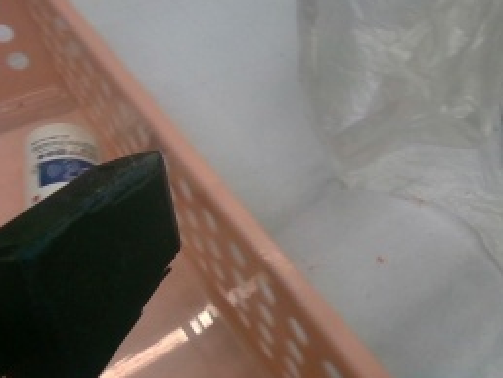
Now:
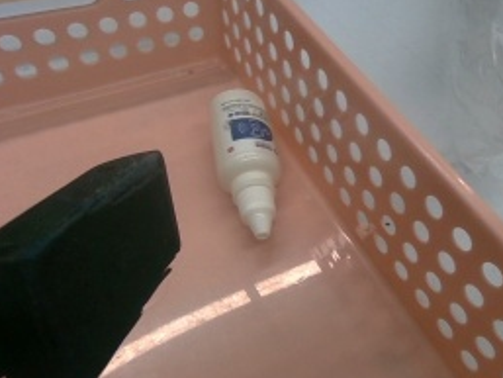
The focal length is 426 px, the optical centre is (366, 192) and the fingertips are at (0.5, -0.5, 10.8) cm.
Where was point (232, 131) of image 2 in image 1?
[41, 176]
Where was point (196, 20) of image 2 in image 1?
[13, 45]
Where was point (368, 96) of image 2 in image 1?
[162, 135]
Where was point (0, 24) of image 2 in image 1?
out of view
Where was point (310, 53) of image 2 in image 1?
[106, 82]
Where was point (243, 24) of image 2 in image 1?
[57, 49]
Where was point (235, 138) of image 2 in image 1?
[44, 183]
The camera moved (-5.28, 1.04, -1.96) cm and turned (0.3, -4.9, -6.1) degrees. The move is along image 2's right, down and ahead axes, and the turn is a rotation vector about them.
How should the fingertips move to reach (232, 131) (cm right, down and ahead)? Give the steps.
Same point in image 1: (41, 176)
Lens distortion: small
With the camera's turn undone = (41, 176) rotated by (-0.3, 4.9, 6.1) degrees = (98, 149)
Shift in x = 98 - 232 = -134 px
Pixels from centre = 98 - 366 = -268 px
Depth = (focal length · move right - pixels from centre · move ahead) / shift = (426 · (-5.28) - (-268) · (-1.96)) / (-134) = (-2249.28 - 525.28) / (-134) = -2774.56 / (-134) = 20.7 cm
Right of the camera = (x - centre x) · depth / focal length = (232 - 366) · 20.7 / 426 = -6.5 cm
Down from the camera = (y - centre y) · depth / focal length = (131 - 192) · 20.7 / 426 = -3.0 cm
From the fingertips = (right, down, depth) - fingertips = (-6.5, -3.0, 20.7) - (0.5, -0.5, 10.8) = (-7.0, -2.5, 9.9) cm
If I closed now, would that point be between the fingertips? no
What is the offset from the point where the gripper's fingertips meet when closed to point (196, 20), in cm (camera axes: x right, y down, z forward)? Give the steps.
Same point in image 1: (13, 45)
Lens distortion: small
With the camera's turn undone = (13, 45) rotated by (-0.3, 4.9, 6.1) degrees = (87, 24)
Shift in x = 87 - 196 = -109 px
Pixels from centre = 87 - 366 = -279 px
Depth = (focal length · move right - pixels from centre · move ahead) / shift = (426 · (-5.28) - (-279) · (-1.96)) / (-109) = (-2249.28 - 546.84) / (-109) = -2796.12 / (-109) = 25.7 cm
Right of the camera = (x - centre x) · depth / focal length = (196 - 366) · 25.7 / 426 = -10.3 cm
Down from the camera = (y - centre y) · depth / focal length = (20 - 192) · 25.7 / 426 = -10.4 cm
From the fingertips = (right, down, depth) - fingertips = (-10.3, -10.4, 25.7) - (0.5, -0.5, 10.8) = (-10.8, -9.9, 14.9) cm
If I closed now, would that point be between the fingertips? no
